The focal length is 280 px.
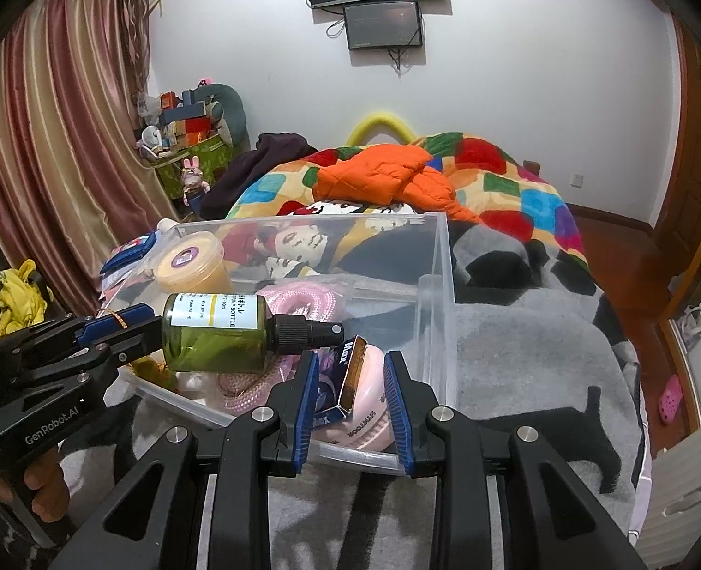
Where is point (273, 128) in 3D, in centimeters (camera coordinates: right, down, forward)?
(-49.9, -103.1, 162.4)

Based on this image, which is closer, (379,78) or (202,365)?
(202,365)

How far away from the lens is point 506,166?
67.2 cm

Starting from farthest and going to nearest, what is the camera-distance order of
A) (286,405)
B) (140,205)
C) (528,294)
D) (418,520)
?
(140,205)
(528,294)
(418,520)
(286,405)

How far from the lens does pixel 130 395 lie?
0.620 feet

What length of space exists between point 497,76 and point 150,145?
218.7cm

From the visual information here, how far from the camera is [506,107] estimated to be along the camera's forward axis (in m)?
1.222

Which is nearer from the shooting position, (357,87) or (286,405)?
(286,405)

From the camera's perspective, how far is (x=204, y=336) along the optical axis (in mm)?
117

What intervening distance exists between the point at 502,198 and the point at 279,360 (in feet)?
2.035

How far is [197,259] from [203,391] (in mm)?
109

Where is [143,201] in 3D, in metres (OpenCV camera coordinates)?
(-1.345, -0.552, 1.437)

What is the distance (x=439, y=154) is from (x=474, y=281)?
58.0cm

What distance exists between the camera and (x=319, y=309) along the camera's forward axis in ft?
0.648

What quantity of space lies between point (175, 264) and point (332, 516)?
0.225 metres

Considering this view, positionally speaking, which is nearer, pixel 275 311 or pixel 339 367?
pixel 339 367

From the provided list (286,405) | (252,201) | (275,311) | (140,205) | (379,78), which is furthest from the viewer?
(140,205)

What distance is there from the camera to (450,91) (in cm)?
126.0

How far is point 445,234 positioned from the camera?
0.171 metres

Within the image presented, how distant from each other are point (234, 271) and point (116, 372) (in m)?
0.178

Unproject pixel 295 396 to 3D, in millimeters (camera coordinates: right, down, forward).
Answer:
(-18, 36, 86)

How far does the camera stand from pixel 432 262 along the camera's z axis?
0.714ft

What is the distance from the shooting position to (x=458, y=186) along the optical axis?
663mm
